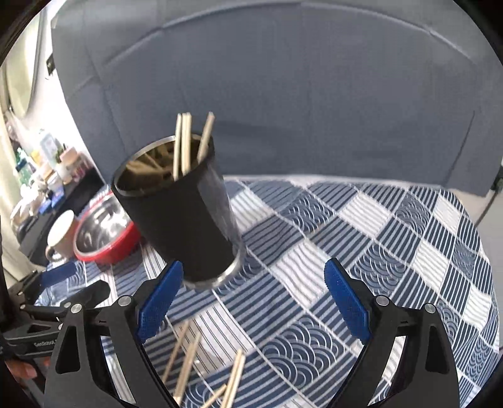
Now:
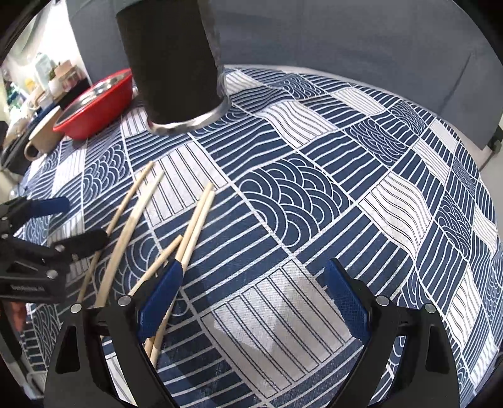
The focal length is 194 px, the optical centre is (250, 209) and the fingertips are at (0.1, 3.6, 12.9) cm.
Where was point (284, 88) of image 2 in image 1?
[294, 222]
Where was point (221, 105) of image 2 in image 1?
[238, 259]
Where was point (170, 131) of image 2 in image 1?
[195, 285]
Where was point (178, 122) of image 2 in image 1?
[202, 281]
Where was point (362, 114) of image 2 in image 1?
[367, 238]
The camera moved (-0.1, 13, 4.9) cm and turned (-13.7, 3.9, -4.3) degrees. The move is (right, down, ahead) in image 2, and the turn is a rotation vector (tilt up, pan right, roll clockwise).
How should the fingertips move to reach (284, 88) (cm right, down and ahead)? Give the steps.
Same point in image 1: (294, 222)
Lens distortion: too large to triangulate
Depth by eye ~ 23.9 cm
Right of the camera ~ 4.9 cm
Down from the camera ~ -17.6 cm
From the fingertips = (right, down, depth) - fingertips = (4.9, -17.6, 23.9) - (0.1, 3.6, 12.9) = (4.8, -21.2, 11.0) cm
Would closing now pinch that exact spot? no
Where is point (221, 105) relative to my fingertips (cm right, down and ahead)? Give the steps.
Same point in image 1: (238, 259)
Lens distortion: too large to triangulate
Depth by eye ~ 20.9 cm
Right of the camera ~ -3.6 cm
Down from the camera ~ -12.6 cm
From the fingertips = (right, down, depth) - fingertips = (-3.6, -12.6, 20.9) - (0.1, 3.6, 12.9) = (-3.7, -16.2, 8.0) cm
Would closing now pinch that exact spot? no
